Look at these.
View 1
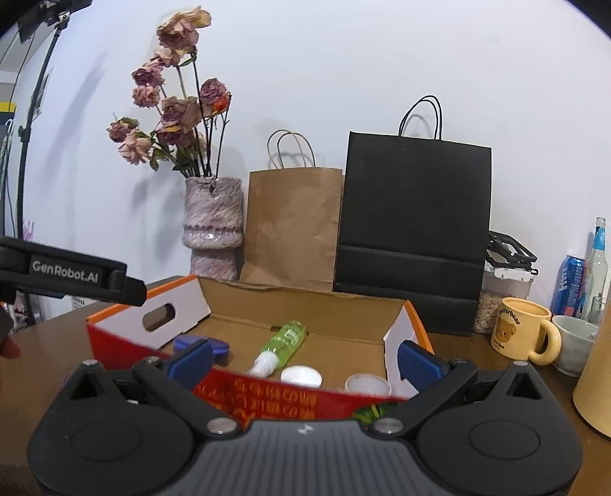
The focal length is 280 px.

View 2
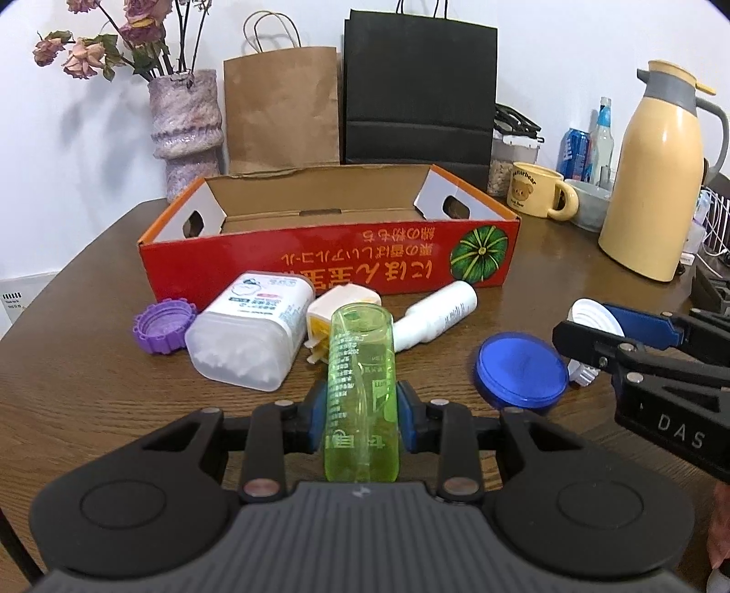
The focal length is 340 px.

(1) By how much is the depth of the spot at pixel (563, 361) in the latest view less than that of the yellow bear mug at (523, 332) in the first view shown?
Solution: 119 mm
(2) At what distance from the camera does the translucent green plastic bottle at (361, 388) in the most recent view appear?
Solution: around 133 mm
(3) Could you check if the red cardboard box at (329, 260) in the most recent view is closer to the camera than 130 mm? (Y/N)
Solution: N
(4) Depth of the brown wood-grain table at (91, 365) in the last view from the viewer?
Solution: around 211 mm
